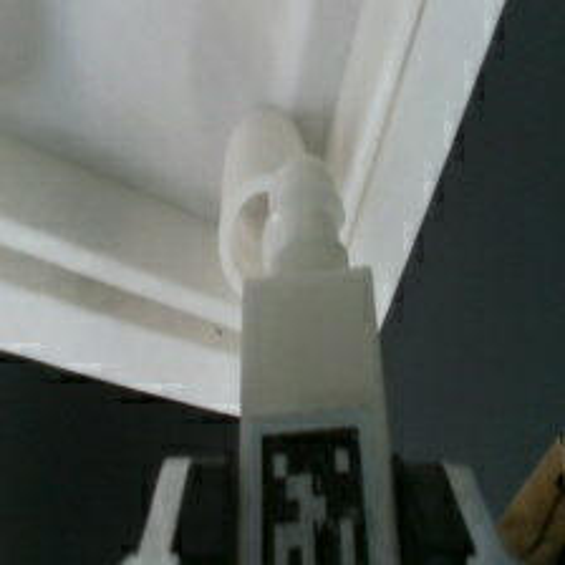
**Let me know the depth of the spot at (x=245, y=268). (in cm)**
14.7

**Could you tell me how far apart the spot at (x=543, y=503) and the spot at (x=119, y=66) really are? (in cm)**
164.9

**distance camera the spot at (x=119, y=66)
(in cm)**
13.9

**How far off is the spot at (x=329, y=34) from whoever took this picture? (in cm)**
13.7

